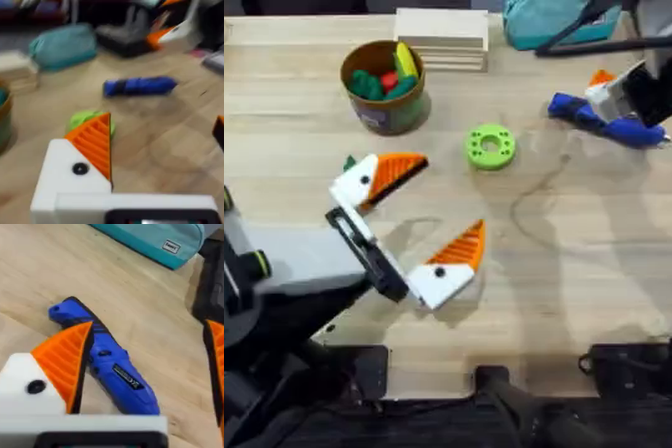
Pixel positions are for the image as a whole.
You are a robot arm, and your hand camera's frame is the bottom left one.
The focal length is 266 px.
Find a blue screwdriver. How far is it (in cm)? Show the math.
Pixel: (104, 357)
Opposite edges: (91, 370), (121, 348)
Size in the image = √((121 - 91)² + (370 - 348)²) = 37 px
Physical size ≈ 4.8 cm
Distance = focal length · physical size / size in the image = 266 · 4.8 / 37 = 34.5 cm
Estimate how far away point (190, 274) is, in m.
0.54
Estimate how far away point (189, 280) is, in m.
0.53
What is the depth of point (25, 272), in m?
0.36
